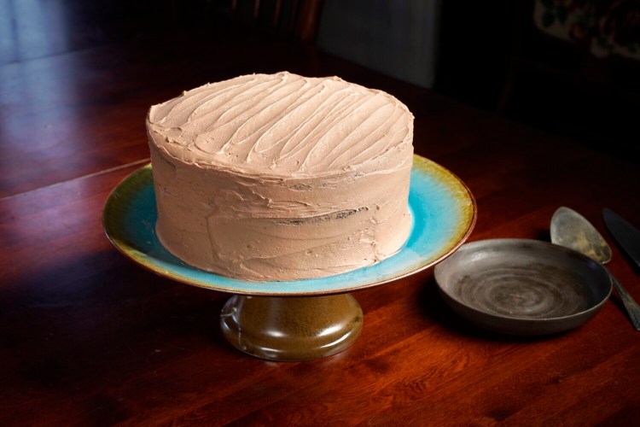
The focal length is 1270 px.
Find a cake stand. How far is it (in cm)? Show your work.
Location: (307, 299)
Edge pixels: (125, 255), (468, 235)
Size in the image = √((468 - 125)² + (255 - 235)²) = 344 px
True size ≈ 28.3 cm
Depth = focal length · true size / size in the image = 1270 · 28.3 / 344 = 104.5 cm
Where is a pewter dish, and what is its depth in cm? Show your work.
Location: (523, 285)
Edge pixels: (436, 278), (610, 292)
Size in the image = √((610 - 436)² + (292 - 278)²) = 175 px
True size ≈ 15.2 cm
Depth = focal length · true size / size in the image = 1270 · 15.2 / 175 = 110.3 cm
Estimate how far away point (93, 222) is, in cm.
120.4
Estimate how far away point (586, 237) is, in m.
1.181
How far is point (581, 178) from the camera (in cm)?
128.2
